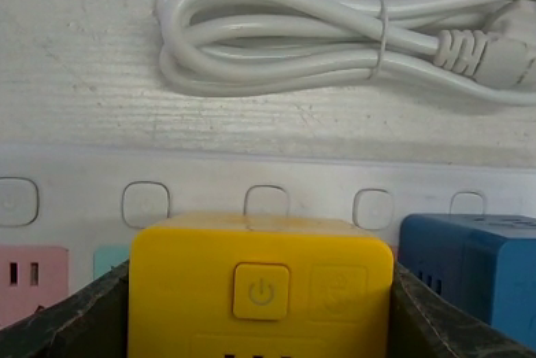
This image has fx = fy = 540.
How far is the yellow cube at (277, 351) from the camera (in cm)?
11.9
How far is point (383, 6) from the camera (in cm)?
19.6
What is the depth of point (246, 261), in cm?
11.7
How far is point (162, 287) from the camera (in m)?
0.117
